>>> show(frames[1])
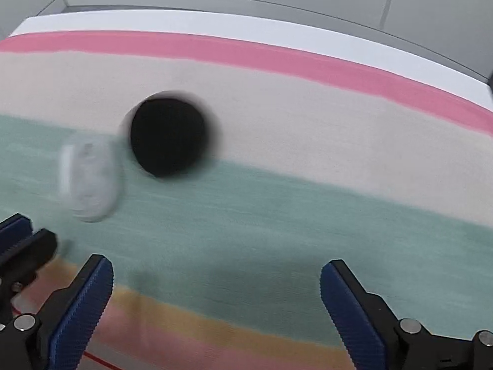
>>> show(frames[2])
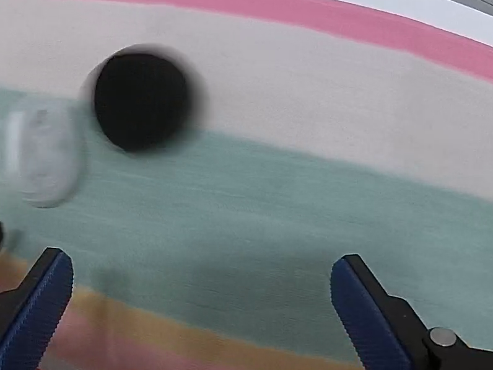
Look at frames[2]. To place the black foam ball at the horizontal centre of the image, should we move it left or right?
Right.
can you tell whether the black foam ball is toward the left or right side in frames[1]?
Left.
